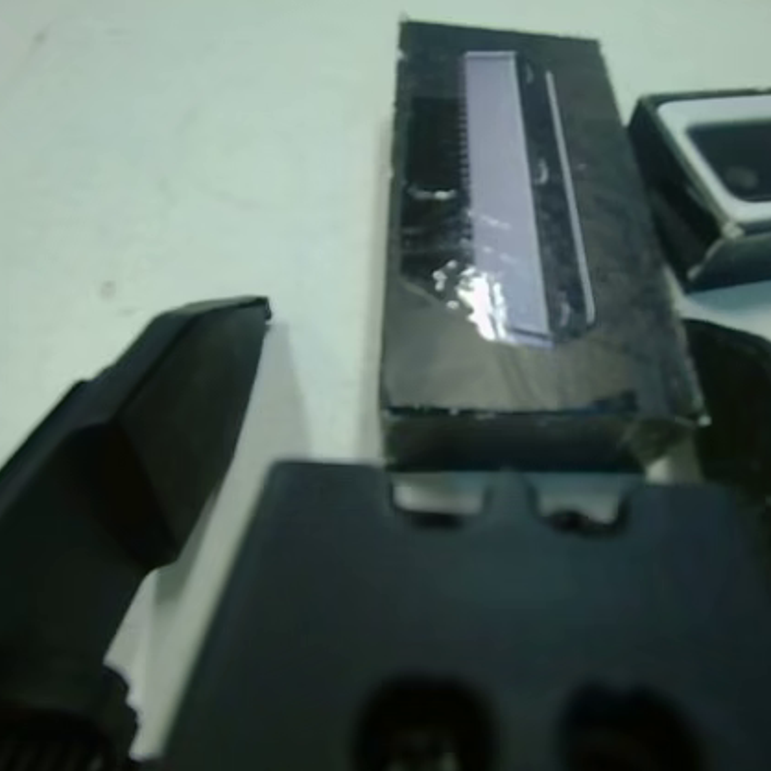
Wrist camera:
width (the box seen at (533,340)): 5.2 cm
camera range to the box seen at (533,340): 9.4 cm
